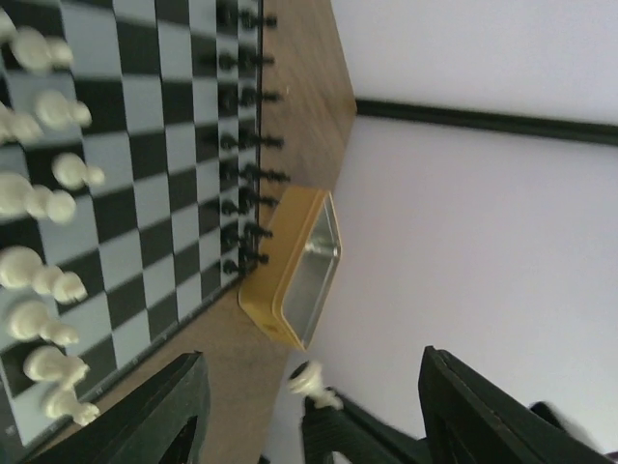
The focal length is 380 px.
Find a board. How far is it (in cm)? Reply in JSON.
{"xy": [147, 248], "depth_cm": 26.5}
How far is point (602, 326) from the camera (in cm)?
62.0
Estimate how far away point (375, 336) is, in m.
0.70
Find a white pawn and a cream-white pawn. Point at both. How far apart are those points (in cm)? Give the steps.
White pawn: pixel (70, 169), depth ≈ 19.3 cm
Cream-white pawn: pixel (59, 111), depth ≈ 17.8 cm
Gap in the image plane ≈ 2.5 cm
Depth gap = 19.3 - 17.8 = 1.5 cm
Total distance = sqrt(gap in the image plane^2 + depth gap^2) = sqrt(2.5^2 + 1.5^2) = 2.9 cm
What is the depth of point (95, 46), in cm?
19.7
